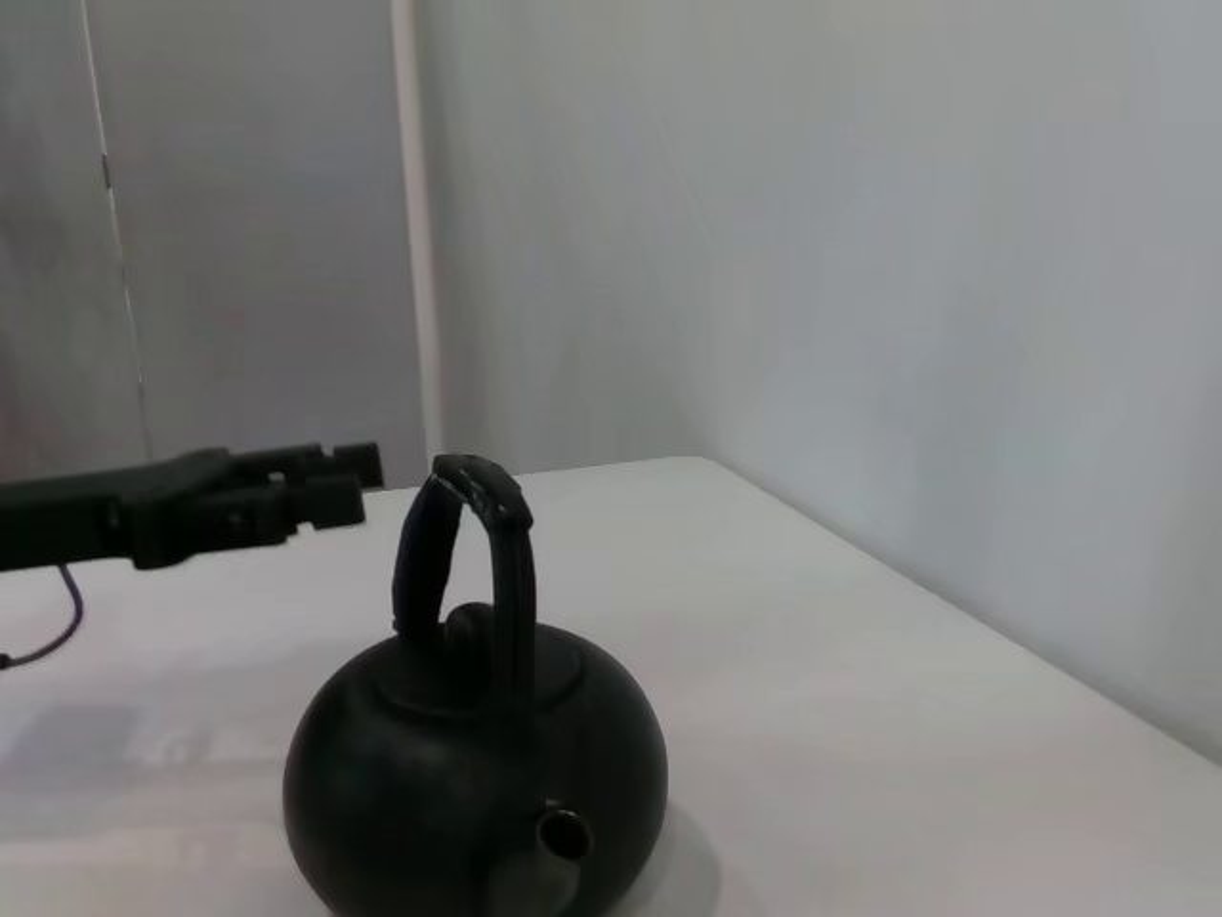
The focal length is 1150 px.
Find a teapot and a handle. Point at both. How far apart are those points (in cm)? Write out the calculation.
Teapot: at (478, 765), depth ≈ 34.7 cm
Handle: at (514, 583), depth ≈ 34.4 cm
Difference in the image plane ≈ 5.6 cm
Depth difference = 34.7 - 34.4 = 0.3 cm
Total distance = √(difference in the image plane² + depth difference²) = √(5.6² + 0.3²) = 5.6 cm
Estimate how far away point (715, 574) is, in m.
0.66
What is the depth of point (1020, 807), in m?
0.45
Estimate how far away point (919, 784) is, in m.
0.46
